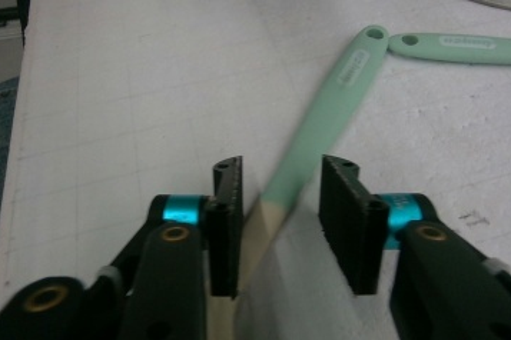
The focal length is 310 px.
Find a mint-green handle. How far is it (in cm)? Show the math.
Position in the image: (441, 46)
Endpoints: (471, 61), (472, 35)
Size in the image = sqrt((472 - 471)^2 + (61 - 35)^2) = 26 px
True size ≈ 1.2 cm
Depth = focal length * true size / size in the image = 310 * 1.2 / 26 = 14.3 cm
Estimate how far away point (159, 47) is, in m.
0.155
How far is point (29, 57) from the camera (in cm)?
15.5
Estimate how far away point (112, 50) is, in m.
0.155
